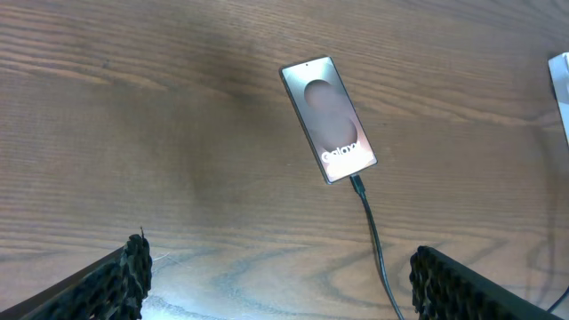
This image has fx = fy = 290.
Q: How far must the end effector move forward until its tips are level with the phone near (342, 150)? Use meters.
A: 0.271
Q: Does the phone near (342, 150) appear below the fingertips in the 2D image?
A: no
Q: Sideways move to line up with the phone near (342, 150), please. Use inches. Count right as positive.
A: 2.8
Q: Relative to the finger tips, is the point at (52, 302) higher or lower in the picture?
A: lower
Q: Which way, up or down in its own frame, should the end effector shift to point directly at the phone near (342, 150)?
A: down
